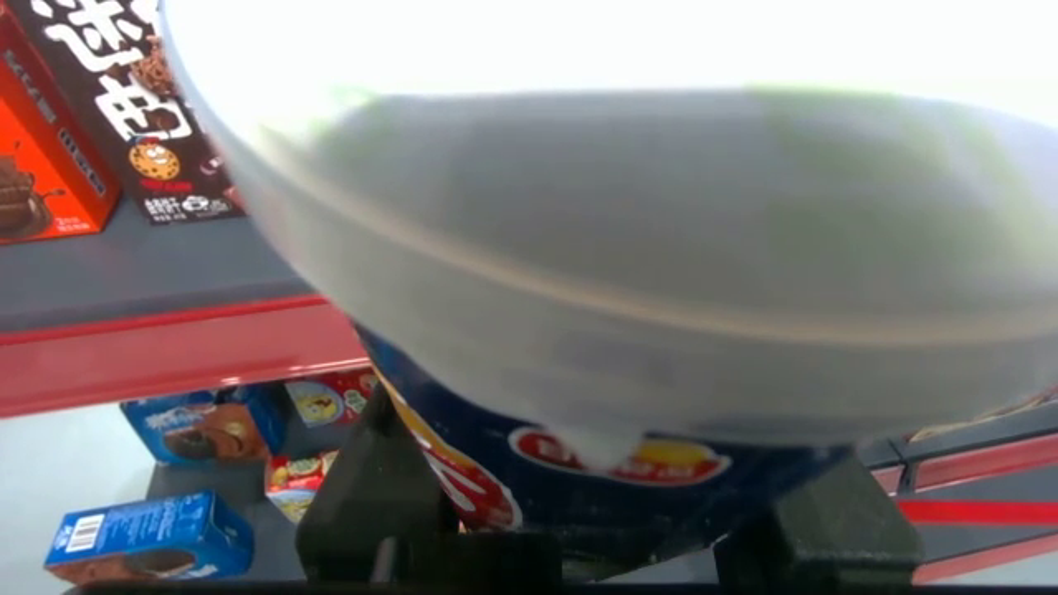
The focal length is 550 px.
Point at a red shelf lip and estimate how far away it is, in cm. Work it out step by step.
Location: (166, 357)
Endpoints: (173, 313), (183, 390)
Span in pixels = sqrt((183 - 173)^2 + (390 - 313)^2) = 78 px
Real span: about 3.8 cm
Distance from the camera = focal length * real span / span in pixels = 550 * 3.8 / 78 = 26.8 cm
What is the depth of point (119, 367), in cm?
25.1
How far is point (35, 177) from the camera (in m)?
0.255
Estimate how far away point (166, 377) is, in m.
0.257
